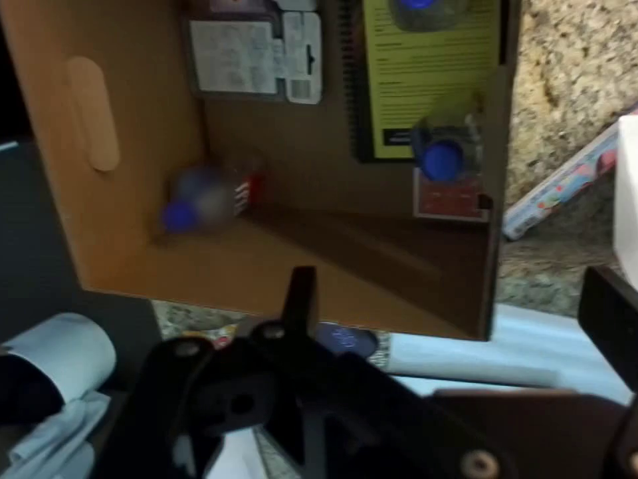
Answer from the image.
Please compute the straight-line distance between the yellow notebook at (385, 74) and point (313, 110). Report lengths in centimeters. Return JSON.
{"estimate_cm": 11.5}

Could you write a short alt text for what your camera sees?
A robot gripper hovers near an open box holding plastic bottles, a spiral notebook and small packages on a cluttered counter.

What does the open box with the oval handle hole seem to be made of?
Brown cardboard

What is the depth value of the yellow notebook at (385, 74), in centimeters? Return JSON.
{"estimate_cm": 52.7}

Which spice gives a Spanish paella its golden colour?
Saffron

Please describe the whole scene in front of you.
I'm looking down into an open brown box that holds clear bottles with blue caps, a spiral-bound item with a yellow page or cover, and some small packages. The box sits on a speckled stone-like surface, with a white cylindrical object and crumpled pale cloth to the lower left. Dark parts of my gripper cover much of the bottom of the view.

